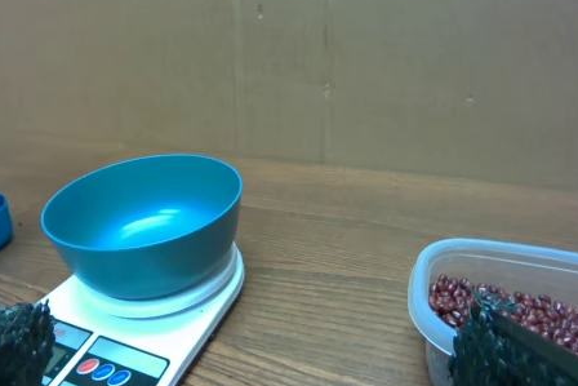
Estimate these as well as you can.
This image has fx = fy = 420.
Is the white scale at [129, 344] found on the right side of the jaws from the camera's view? No.
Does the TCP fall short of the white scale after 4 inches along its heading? Yes.
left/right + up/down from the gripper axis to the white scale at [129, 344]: Left by 3.9 inches; down by 6.8 inches.
